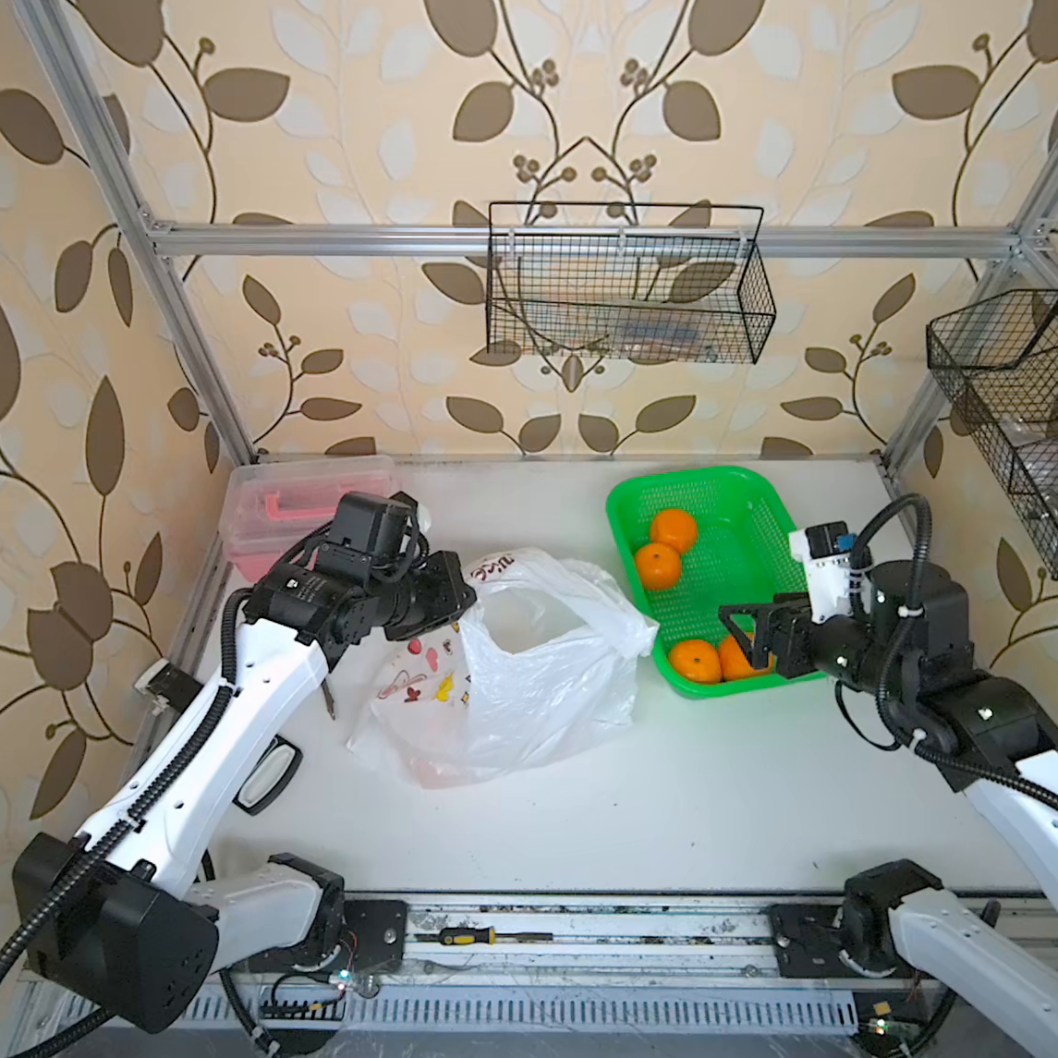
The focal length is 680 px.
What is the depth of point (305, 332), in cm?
108.2
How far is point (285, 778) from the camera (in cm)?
86.2
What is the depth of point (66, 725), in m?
0.80
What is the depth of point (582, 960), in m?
0.74
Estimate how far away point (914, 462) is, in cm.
122.9
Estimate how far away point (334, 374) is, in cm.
113.7
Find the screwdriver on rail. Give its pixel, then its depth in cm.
(455, 936), 74.4 cm
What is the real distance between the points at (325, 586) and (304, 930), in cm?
34.8
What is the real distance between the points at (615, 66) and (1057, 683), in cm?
94.9
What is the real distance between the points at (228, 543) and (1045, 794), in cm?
97.4
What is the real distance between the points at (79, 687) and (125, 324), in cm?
48.2
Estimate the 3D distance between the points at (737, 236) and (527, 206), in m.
0.29
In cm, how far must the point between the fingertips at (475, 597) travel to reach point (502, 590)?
3.4
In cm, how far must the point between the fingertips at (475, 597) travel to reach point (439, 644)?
10.4
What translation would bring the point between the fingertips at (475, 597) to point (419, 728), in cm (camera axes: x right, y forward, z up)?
-7.0, 4.3, -16.2
